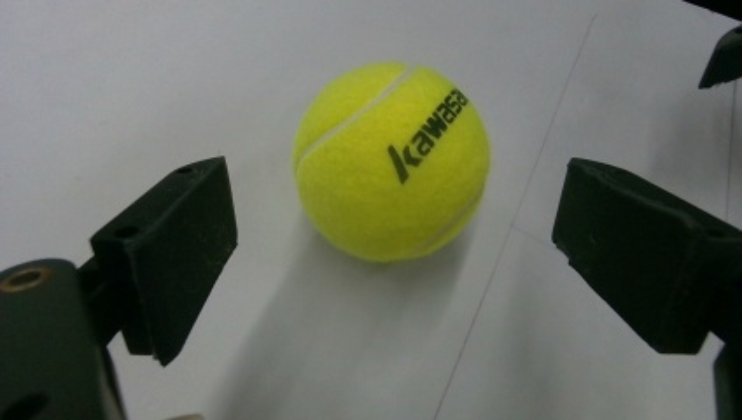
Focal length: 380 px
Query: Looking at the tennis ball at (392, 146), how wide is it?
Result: 5.8 cm wide.
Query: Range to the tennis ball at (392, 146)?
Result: Close to 9.9 cm.
